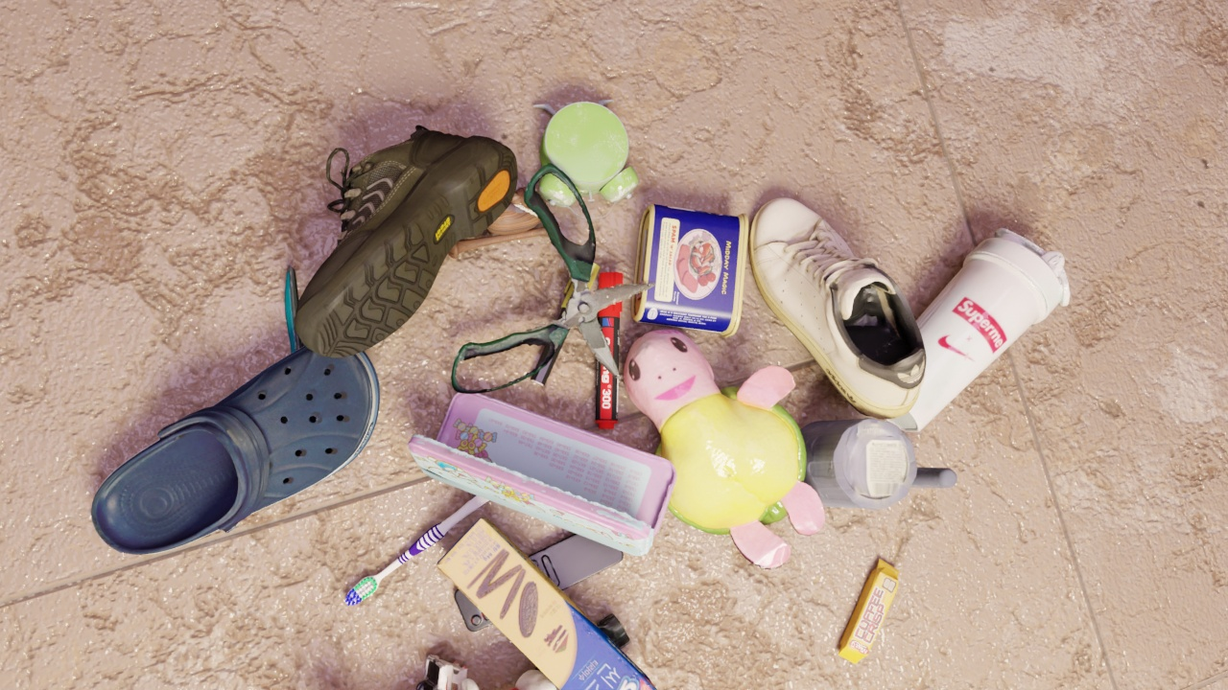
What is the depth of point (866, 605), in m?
0.83
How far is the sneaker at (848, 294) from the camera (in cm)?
79.4
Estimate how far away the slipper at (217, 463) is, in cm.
71.1
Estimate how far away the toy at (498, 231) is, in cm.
80.5
